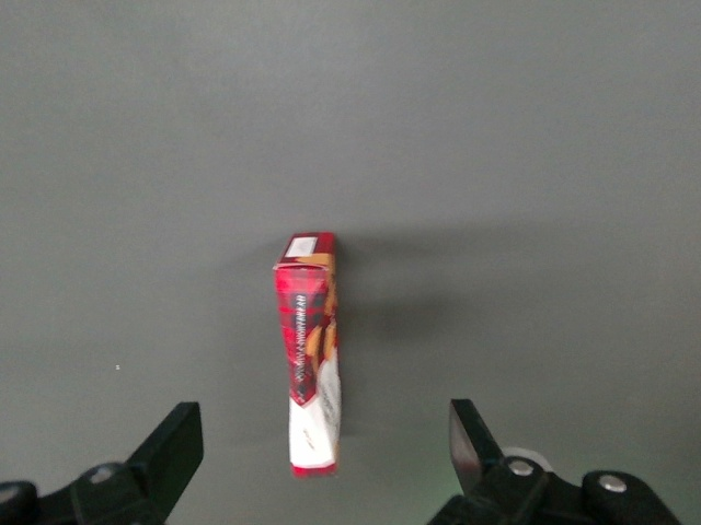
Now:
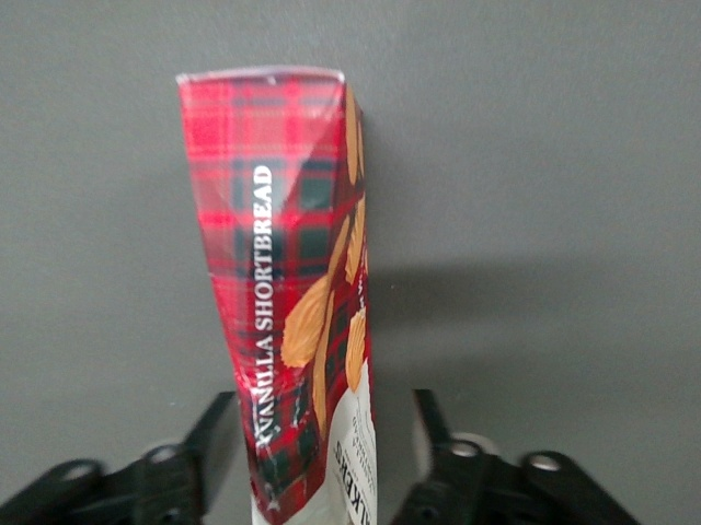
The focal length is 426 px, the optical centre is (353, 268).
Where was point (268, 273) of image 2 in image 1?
[303, 328]
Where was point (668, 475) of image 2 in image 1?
[480, 399]
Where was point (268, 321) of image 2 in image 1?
[302, 342]
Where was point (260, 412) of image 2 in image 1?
[294, 367]
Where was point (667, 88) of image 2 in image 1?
[470, 224]
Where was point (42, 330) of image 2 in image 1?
[169, 329]
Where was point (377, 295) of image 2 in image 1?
[342, 315]
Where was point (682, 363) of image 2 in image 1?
[484, 346]
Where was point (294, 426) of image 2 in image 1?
[304, 372]
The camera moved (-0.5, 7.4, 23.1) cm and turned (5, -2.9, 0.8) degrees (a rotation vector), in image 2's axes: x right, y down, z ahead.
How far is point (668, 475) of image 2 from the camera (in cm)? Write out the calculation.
In image 1: (480, 399)
Lens distortion: small
Corrected for the turn = (480, 399) rotated by (-5, 2.9, -0.8) degrees = (511, 442)
Parallax in x = 511 - 668 = -157 px
Pixels from centre = 511 - 353 = 158 px
Depth = (focal length · move right - pixels from centre · move ahead) / parallax = (426 · (-0.5) - 158 · 23.1) / (-157) = (-213 - 3649.8) / (-157) = -3862.8 / (-157) = 24.6 cm
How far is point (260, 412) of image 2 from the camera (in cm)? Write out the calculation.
In image 1: (294, 367)
Lens distortion: small
Corrected for the turn = (294, 367) rotated by (-5, 2.9, -0.8) degrees = (316, 407)
Parallax in x = 316 - 260 = 56 px
Pixels from centre = 316 - 353 = -37 px
Depth = (focal length · move right - pixels from centre · move ahead) / parallax = (426 · (-0.5) - (-37) · 23.1) / 56 = (-213 - (-854.7)) / 56 = 641.7 / 56 = 11.5 cm
